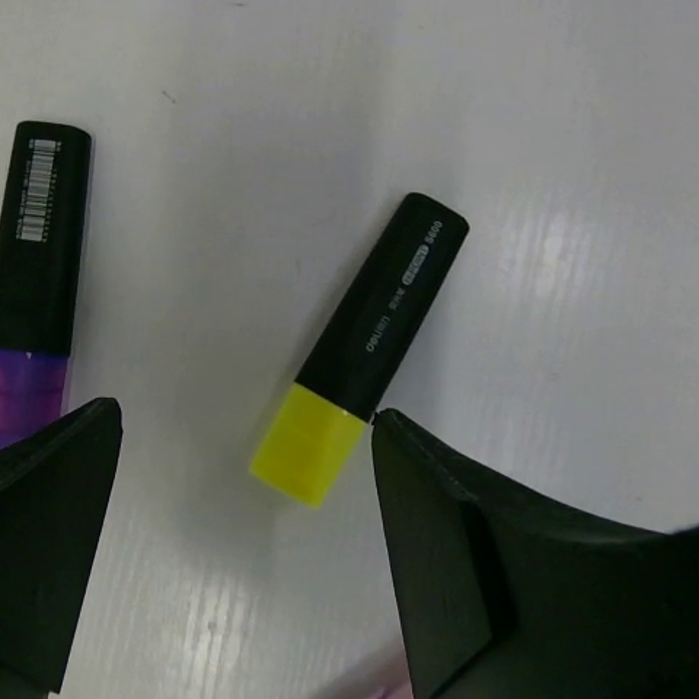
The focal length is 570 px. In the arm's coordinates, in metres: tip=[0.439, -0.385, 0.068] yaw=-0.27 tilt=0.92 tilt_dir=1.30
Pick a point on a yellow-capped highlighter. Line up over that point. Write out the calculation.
Yellow-capped highlighter: at (348, 370)
Where the gripper would land: (248, 409)
Gap right in the picture ≈ 0.032 m
Gap up in the picture ≈ 0.013 m
Picture right, in the arm's axes = (cos(yaw), sin(yaw)) = (cos(-0.27), sin(-0.27)) = (0.964, -0.267)
Picture up, in the arm's axes = (-sin(yaw), cos(yaw)) = (0.267, 0.964)
Move = gap right × picture right + gap up × picture up = 0.032 × (0.964, -0.267) + 0.013 × (0.267, 0.964) = (0.034, 0.004) m
New position = tip + move = (0.439, -0.385) + (0.034, 0.004) = (0.473, -0.381) m
Distance to move = √(0.034² + 0.004²) = 0.034 m
Lined up before moving (within 0.02 m)? 0.034 ≥ 0.02, so no
